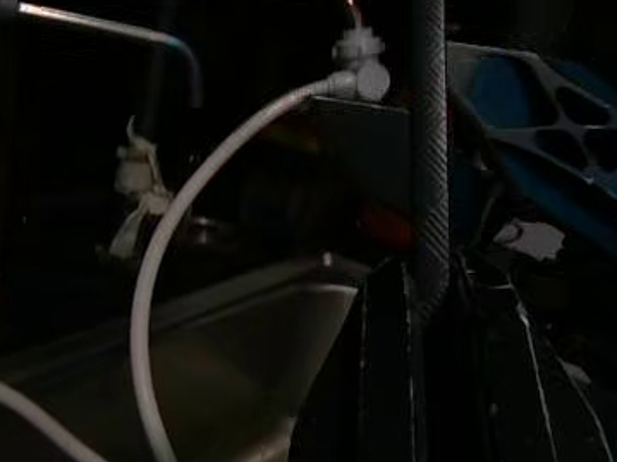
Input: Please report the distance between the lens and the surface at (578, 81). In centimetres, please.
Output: approximately 12.0cm
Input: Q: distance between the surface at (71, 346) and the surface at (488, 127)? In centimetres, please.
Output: approximately 47.4cm
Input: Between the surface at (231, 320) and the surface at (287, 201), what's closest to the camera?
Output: the surface at (231, 320)
